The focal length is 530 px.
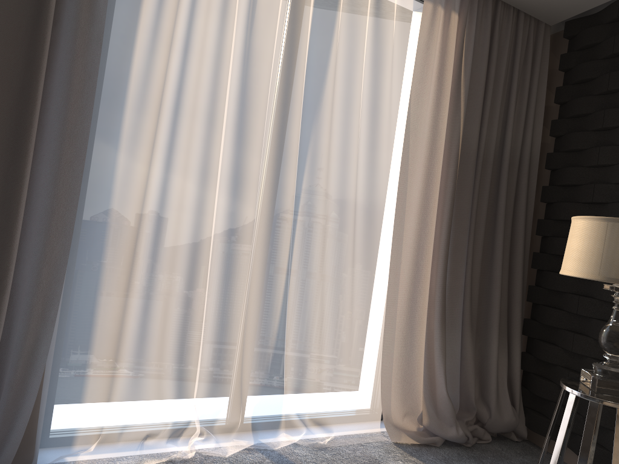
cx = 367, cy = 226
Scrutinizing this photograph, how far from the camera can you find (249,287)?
7.96ft

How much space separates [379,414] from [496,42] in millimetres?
2180

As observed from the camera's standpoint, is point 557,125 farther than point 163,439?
Yes

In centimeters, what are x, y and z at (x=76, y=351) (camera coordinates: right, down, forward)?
(-112, 48, 203)

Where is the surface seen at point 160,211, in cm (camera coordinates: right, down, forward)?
(-85, -6, 218)

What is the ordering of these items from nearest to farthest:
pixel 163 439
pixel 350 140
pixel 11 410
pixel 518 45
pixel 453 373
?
pixel 11 410, pixel 163 439, pixel 350 140, pixel 453 373, pixel 518 45

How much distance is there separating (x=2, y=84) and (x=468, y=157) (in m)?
2.14

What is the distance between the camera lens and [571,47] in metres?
3.17

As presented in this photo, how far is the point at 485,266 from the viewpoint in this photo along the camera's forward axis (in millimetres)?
3118

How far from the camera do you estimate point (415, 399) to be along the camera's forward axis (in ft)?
9.21

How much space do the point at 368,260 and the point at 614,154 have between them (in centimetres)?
138

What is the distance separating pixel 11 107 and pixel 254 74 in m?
0.91

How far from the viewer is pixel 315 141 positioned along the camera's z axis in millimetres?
2527

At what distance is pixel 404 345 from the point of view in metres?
2.83

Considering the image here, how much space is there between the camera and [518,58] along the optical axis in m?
3.13

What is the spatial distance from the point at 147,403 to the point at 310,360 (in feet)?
2.43

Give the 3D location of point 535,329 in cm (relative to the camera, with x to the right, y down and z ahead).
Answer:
(97, 60, 309)

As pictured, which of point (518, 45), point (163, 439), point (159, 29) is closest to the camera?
point (159, 29)

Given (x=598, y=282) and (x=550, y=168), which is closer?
(x=598, y=282)

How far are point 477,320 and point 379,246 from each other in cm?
81

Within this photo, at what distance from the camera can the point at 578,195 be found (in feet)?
9.64

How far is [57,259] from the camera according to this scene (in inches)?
75.0

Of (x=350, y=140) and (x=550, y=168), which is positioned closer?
(x=350, y=140)
